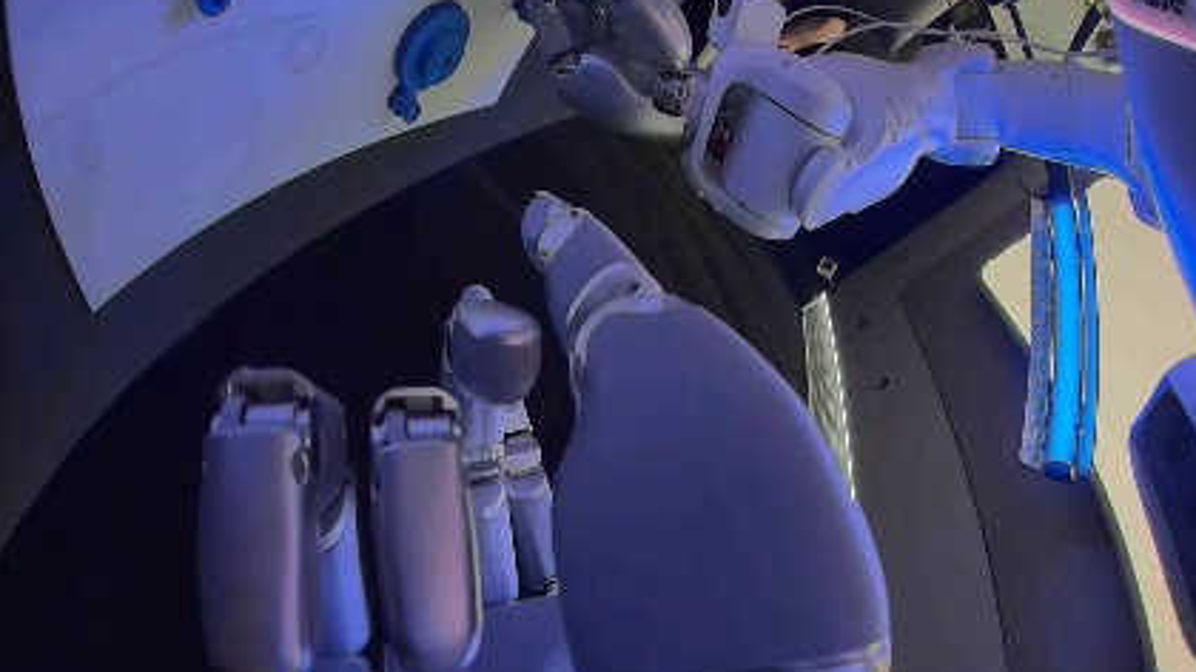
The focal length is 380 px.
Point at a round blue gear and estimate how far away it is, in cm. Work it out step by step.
Pixel: (434, 41)
Edges: (408, 84), (460, 5)
Apparent size = √((460 - 408)² + (84 - 5)²) = 95 px
Physical size ≈ 5.6 cm
Distance from the camera = focal length × physical size / apparent size = 380 × 5.6 / 95 = 22.4 cm
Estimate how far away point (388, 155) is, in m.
0.302
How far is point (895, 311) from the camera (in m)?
1.796
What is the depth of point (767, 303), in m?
2.125
